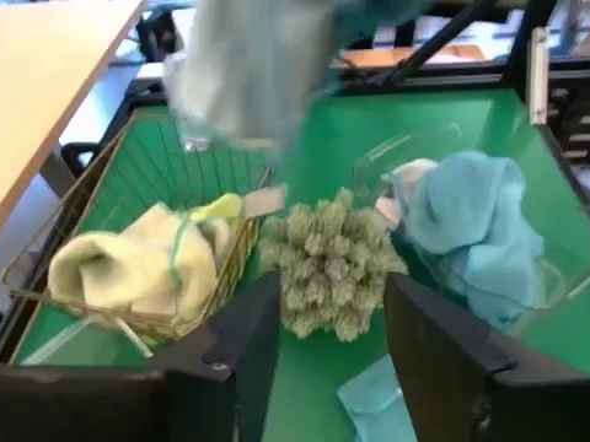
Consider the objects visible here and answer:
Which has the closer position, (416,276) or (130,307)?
(130,307)

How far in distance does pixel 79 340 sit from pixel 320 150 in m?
0.44

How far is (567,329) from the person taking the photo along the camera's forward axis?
442 millimetres

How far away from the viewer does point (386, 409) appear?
0.38 metres

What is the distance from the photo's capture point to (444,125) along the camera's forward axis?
686mm

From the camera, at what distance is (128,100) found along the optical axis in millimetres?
777

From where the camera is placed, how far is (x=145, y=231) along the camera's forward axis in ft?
1.62

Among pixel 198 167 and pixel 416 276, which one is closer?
pixel 416 276

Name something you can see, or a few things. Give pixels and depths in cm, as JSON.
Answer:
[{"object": "pale sage towel", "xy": [138, 265], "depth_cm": 34.5}]

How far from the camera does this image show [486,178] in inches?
15.58

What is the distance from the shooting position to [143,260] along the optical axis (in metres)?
0.34

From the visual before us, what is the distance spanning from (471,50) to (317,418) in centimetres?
79.9

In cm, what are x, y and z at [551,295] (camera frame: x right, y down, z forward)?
(30.3, 8.8, 47.1)

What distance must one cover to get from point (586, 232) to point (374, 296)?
360 millimetres

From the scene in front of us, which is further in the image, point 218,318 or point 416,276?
point 416,276

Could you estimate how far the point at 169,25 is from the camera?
0.55 metres

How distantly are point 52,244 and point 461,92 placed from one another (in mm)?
733

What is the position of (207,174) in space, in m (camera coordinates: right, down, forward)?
(-0.143, -0.074, 0.644)
